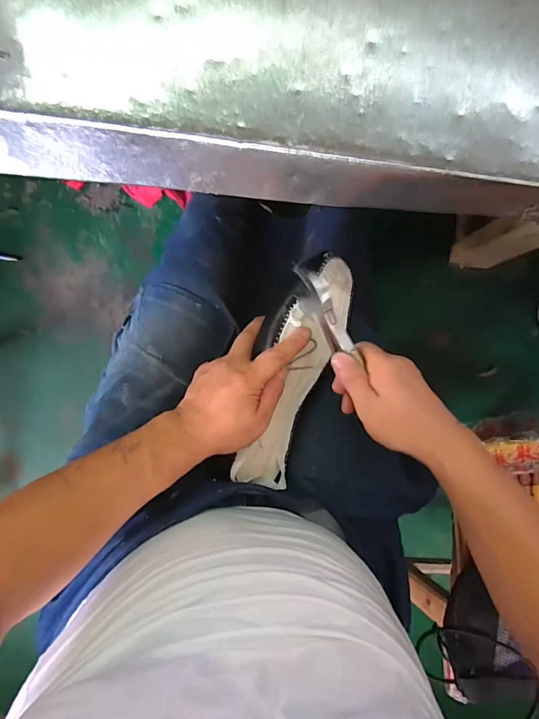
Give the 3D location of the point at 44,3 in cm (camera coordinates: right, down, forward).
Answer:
(-15.8, -25.1, 30.1)

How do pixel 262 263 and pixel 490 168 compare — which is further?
pixel 262 263

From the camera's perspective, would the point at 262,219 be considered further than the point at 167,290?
Yes

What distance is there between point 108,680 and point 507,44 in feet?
1.614

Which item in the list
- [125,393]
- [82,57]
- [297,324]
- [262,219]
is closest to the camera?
[82,57]

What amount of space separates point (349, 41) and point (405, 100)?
6.0cm

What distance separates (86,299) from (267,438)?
0.722 meters

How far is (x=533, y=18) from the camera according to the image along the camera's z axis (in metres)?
0.298

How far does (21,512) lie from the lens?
323mm

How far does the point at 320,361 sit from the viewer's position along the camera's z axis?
0.430m

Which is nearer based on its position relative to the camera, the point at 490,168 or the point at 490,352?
the point at 490,168

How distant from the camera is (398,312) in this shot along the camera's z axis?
935mm

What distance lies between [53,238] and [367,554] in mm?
930

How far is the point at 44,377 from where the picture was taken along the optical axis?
97.9cm

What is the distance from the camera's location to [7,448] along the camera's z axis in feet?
3.164

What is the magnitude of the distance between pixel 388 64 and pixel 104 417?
1.360 feet

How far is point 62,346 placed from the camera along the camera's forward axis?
98.3cm

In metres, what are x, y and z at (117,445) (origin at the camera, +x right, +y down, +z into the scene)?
(-0.133, 0.077, 0.370)

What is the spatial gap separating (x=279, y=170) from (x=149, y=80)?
0.367 feet

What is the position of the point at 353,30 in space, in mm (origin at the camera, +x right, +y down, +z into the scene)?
(64, -246, 307)

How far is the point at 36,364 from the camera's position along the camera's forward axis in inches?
38.22

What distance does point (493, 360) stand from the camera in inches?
39.00

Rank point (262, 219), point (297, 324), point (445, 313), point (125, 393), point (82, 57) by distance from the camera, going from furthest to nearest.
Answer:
point (445, 313) > point (262, 219) > point (125, 393) > point (297, 324) > point (82, 57)
